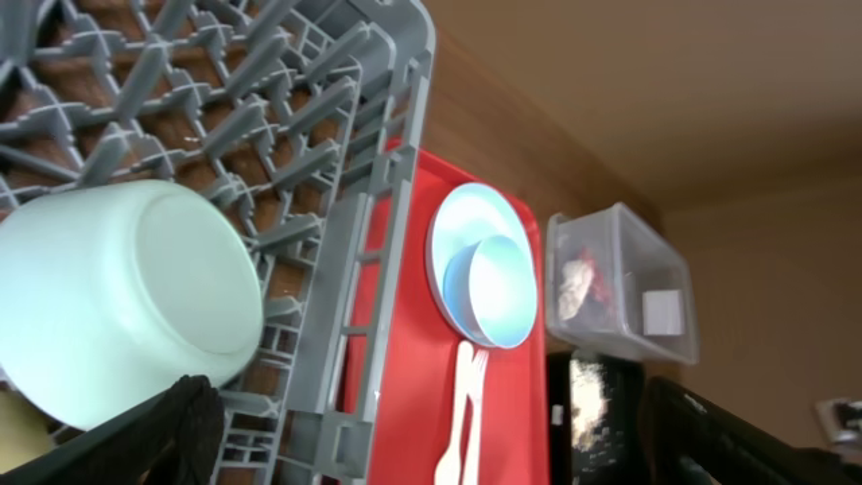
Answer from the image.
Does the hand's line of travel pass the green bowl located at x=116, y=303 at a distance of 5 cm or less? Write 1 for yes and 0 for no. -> 0
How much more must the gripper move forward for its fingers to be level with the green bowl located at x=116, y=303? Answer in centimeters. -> approx. 6.1 cm
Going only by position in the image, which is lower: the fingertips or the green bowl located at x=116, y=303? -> the fingertips
